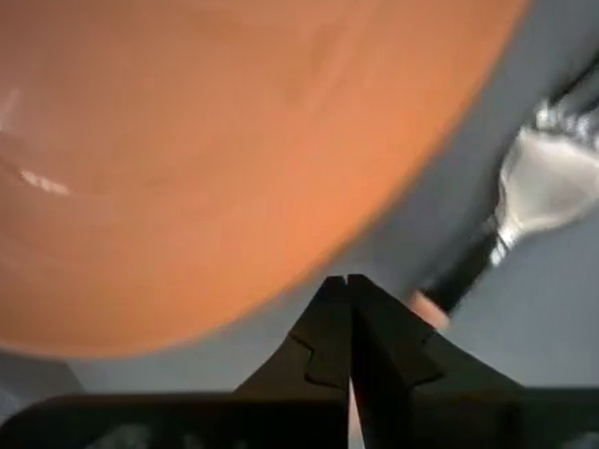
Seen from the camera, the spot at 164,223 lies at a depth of 14.4 centimetres.
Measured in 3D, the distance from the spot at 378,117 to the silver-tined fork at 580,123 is 4.5 centimetres.
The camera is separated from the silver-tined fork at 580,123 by 9.5 centimetres.
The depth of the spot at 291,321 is 13.5 centimetres.
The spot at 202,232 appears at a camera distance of 13.9 centimetres.
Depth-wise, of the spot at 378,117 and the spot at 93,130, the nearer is the spot at 378,117.
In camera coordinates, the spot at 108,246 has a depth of 14.8 centimetres.
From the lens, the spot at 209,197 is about 13.8 centimetres away.
